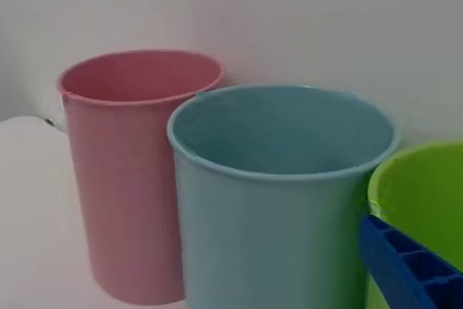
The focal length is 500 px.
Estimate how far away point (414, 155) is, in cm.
30.6
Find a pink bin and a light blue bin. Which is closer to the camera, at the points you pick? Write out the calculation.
Pink bin: at (132, 181), depth: about 44.2 cm
Light blue bin: at (277, 243), depth: about 30.6 cm
Depths: 30.6 < 44.2
Closer: light blue bin
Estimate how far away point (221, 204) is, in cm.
31.3
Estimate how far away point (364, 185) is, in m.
0.29
